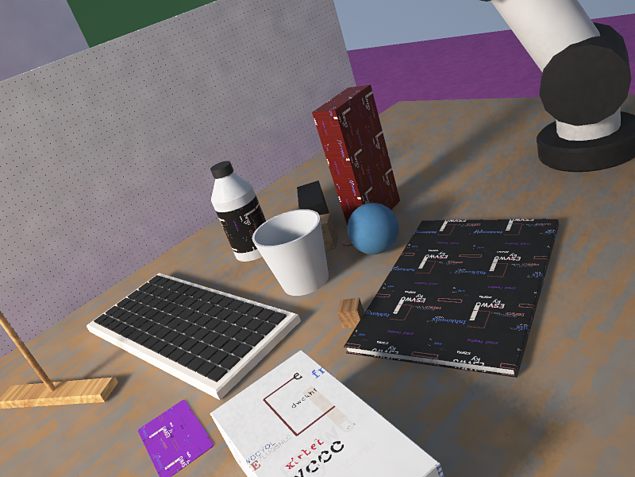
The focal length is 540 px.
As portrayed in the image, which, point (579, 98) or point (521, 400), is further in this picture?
point (579, 98)

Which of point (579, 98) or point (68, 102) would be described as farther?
point (68, 102)

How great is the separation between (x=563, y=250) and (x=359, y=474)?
0.371 metres

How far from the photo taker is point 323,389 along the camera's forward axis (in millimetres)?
432

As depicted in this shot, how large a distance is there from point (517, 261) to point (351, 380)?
0.743 feet

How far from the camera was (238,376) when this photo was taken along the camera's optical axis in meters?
0.564

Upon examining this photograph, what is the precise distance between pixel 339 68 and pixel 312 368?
98.8 cm

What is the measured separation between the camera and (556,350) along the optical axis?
1.559 feet

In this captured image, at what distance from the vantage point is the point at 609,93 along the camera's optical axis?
669 millimetres

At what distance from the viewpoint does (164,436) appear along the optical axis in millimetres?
529

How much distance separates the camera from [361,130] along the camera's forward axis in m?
0.723

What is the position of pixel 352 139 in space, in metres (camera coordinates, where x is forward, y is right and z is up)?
(0.709, 0.047, 0.131)

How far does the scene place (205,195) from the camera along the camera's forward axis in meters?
1.105

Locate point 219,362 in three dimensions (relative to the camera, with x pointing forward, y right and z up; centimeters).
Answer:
(57.9, -10.6, -13.3)

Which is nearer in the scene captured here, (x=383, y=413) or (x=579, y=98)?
(x=383, y=413)

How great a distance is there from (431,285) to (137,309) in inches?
15.73

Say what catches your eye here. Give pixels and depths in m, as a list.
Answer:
- block (350,312): 0.579 m
- cup (296,256): 0.636 m
- box (356,149): 0.718 m
- ball (373,228): 0.663 m

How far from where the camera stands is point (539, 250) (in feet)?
1.943
